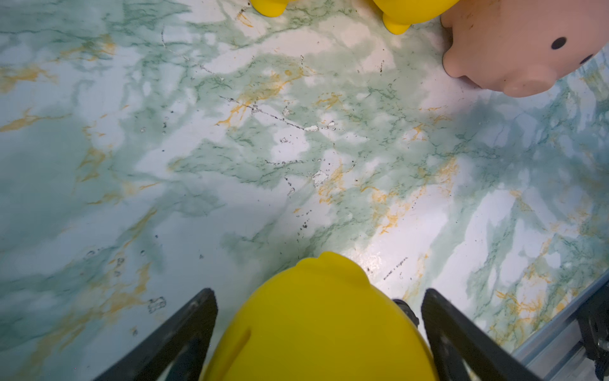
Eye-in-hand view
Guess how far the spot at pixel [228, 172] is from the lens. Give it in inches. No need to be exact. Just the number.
6
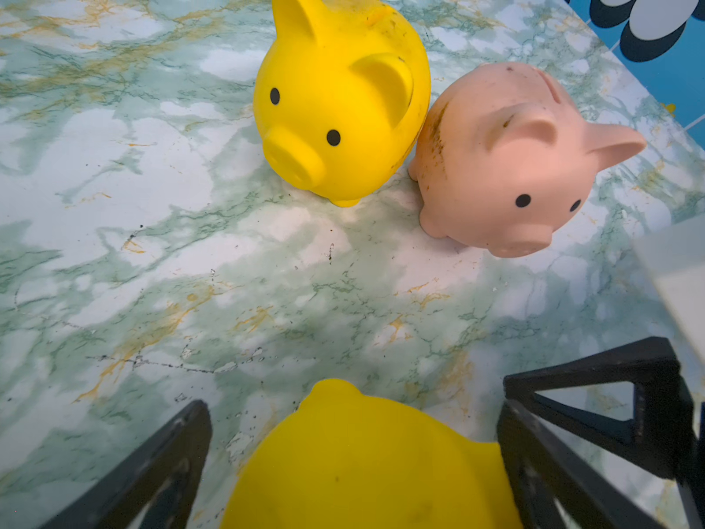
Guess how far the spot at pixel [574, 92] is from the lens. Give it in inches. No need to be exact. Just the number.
15
